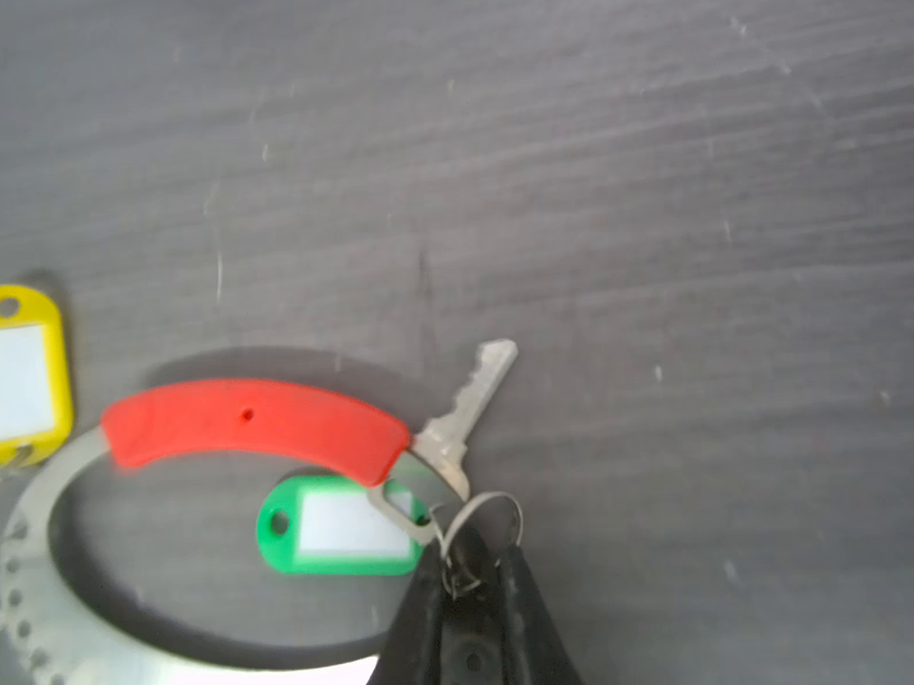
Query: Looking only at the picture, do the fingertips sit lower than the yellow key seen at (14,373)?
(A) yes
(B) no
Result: A
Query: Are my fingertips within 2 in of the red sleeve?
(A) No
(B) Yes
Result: A
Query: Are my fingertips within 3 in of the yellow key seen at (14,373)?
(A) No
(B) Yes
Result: A
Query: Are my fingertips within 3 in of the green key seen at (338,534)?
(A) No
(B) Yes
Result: B
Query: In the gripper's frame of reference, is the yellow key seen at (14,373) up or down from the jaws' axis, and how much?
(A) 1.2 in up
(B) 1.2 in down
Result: A
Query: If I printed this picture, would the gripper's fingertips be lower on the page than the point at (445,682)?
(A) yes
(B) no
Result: B
